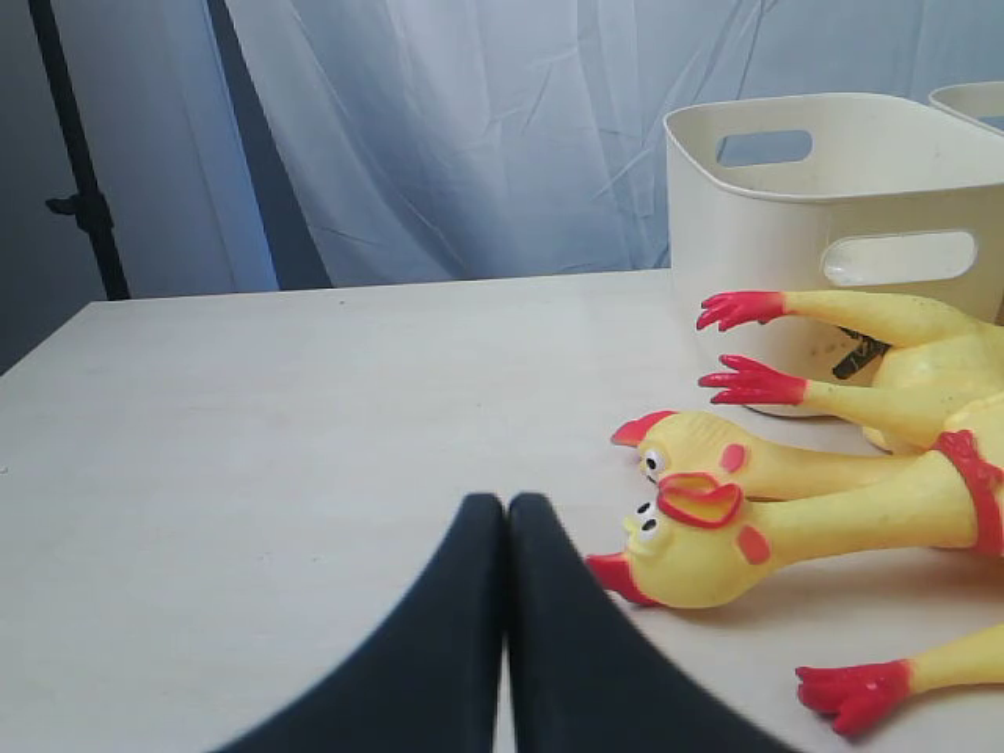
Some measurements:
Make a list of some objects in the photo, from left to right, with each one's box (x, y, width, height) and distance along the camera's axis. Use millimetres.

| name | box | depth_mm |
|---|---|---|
| black metal pole | [28, 0, 102, 300] | 797 |
| yellow rubber chicken | [587, 292, 417, 444] | 331 |
| white plastic bin | [665, 93, 339, 288] | 393 |
| white plastic bin | [929, 82, 75, 53] | 594 |

